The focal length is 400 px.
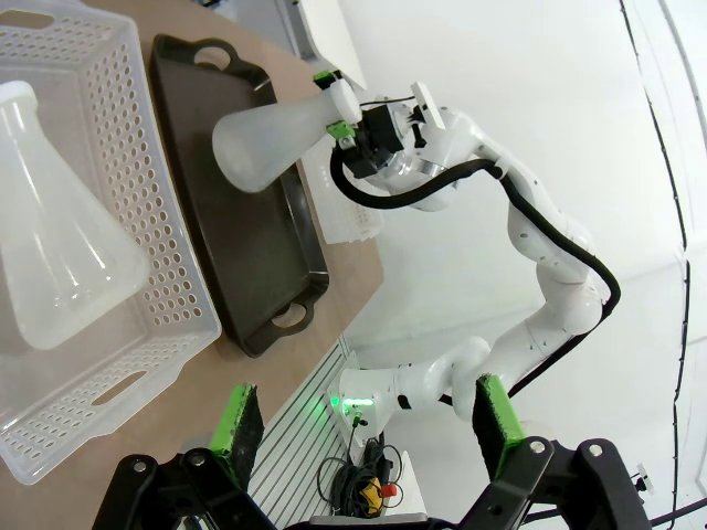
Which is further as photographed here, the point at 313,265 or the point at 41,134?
the point at 313,265

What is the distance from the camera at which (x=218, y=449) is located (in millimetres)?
97

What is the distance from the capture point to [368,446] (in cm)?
114.1

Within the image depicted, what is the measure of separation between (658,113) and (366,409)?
1.621 m

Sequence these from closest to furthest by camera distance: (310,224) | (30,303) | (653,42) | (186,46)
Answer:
(30,303) < (186,46) < (310,224) < (653,42)

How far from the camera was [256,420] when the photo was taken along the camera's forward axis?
5.09 inches

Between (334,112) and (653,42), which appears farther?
(653,42)

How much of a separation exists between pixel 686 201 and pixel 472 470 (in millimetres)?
1642

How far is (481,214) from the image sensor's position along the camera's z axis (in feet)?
5.387

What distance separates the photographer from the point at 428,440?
5.978ft

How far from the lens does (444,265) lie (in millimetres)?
1760

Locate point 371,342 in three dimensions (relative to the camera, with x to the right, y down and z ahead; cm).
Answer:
(9.3, 36.3, 197.4)

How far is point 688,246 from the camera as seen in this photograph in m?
1.298

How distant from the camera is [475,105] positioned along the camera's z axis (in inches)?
59.70

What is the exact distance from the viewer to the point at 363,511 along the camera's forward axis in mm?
932

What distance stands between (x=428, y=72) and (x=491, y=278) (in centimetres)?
94.0

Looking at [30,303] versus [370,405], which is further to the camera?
[370,405]

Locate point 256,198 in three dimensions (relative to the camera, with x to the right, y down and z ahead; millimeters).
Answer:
(-137, -103, 553)

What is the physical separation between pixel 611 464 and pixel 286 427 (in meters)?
0.788

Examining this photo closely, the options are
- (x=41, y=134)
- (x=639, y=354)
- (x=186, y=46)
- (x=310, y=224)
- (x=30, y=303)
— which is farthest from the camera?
(x=639, y=354)

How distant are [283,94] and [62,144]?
0.520 m

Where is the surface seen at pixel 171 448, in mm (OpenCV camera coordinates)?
(-164, 162, 312)

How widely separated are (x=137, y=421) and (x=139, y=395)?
0.094 m
